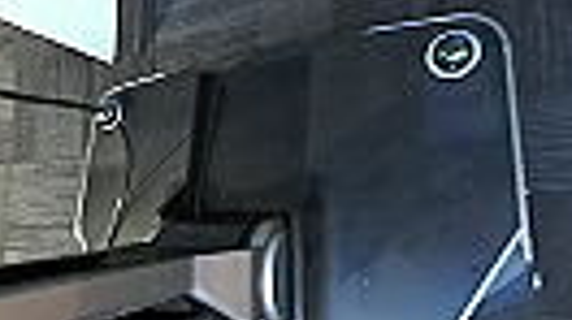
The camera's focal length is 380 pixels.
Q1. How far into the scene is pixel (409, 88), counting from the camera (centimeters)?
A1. 44.9

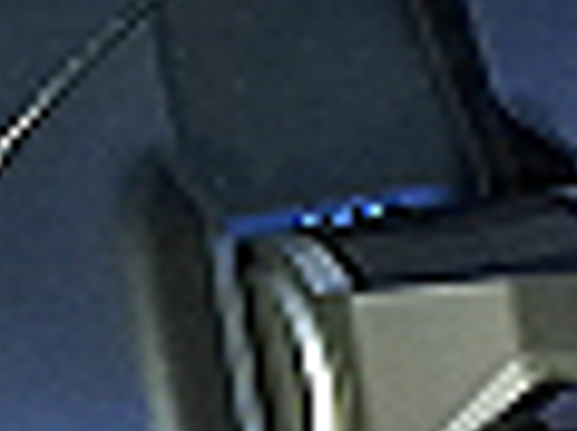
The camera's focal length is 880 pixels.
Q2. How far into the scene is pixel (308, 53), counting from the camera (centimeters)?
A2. 50.9

